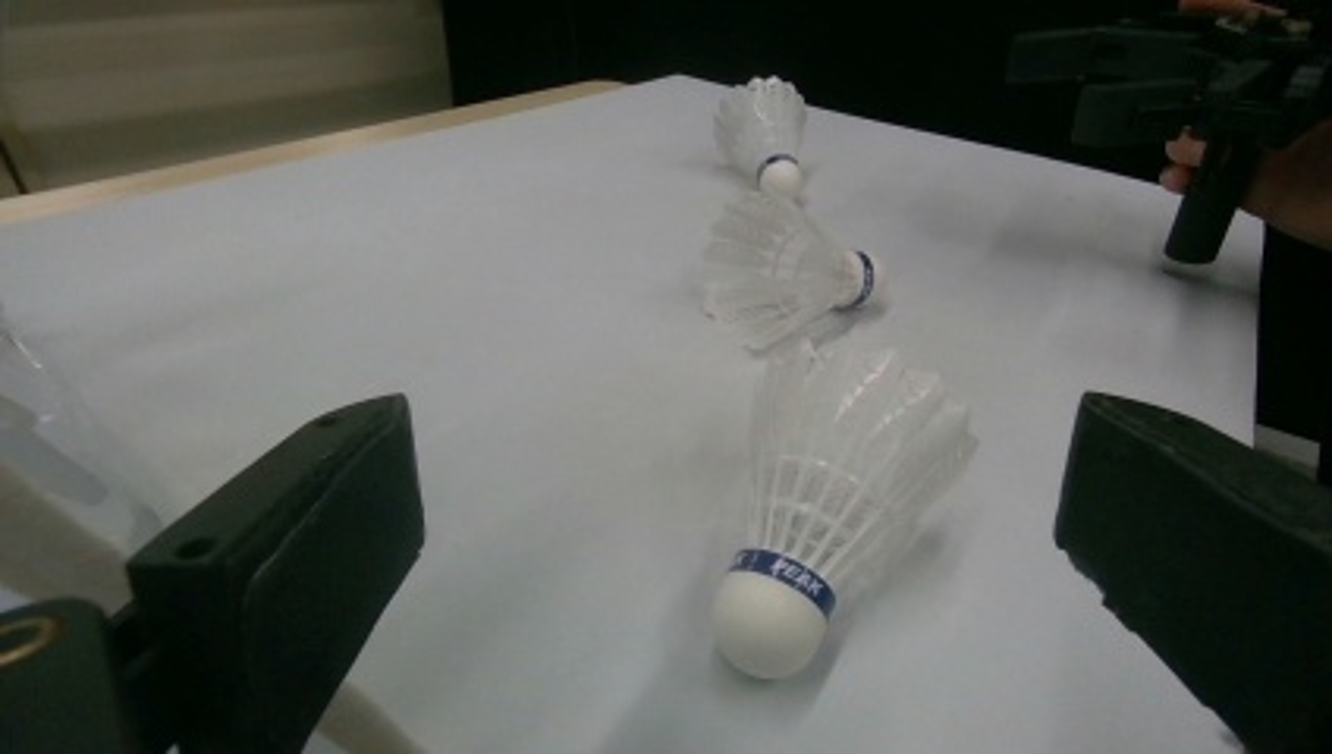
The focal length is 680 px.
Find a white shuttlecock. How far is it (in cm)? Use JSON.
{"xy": [862, 438], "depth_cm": 17.0}
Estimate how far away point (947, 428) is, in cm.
17.1
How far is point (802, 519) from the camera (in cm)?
16.6
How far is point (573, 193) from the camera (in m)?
0.41
